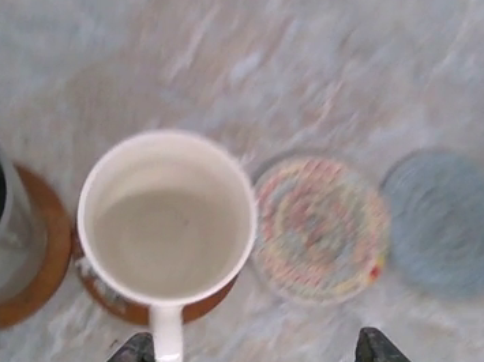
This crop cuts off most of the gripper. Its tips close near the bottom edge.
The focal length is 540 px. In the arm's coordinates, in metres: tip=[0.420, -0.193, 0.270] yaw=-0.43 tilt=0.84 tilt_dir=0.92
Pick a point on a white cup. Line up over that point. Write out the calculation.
White cup: pixel (164, 219)
Where the gripper would land: (172, 360)
Offset right in the picture ≈ 0.000 m
Offset up in the picture ≈ 0.086 m
Picture right, in the arm's axes = (cos(yaw), sin(yaw)) = (cos(-0.43), sin(-0.43)) = (0.909, -0.417)
Picture up, in the arm's axes = (-sin(yaw), cos(yaw)) = (0.417, 0.909)
Move = offset right · picture right + offset up · picture up = 0.000 · (0.909, -0.417) + 0.086 · (0.417, 0.909) = (0.036, 0.078) m
Target = tip + move = (0.420, -0.193) + (0.036, 0.078) = (0.456, -0.115) m
Distance to move = √(0.036² + 0.078²) = 0.086 m
Lined up before moving (within 0.02 m)? 0.086 ≥ 0.02, so no
